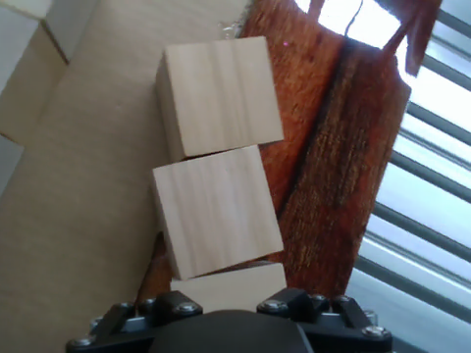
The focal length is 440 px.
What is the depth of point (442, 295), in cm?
31.3
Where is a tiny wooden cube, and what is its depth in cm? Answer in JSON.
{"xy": [216, 89], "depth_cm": 24.1}
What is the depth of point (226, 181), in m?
0.238
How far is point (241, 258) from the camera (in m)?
0.236
